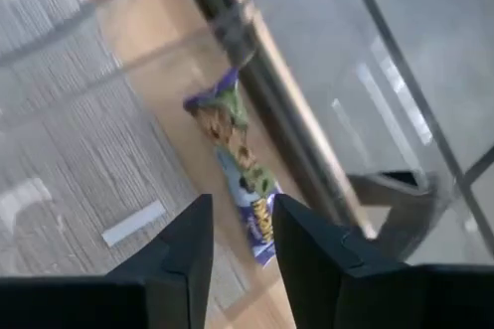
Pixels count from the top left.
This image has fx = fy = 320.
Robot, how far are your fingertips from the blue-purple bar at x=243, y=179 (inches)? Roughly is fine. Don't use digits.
four inches
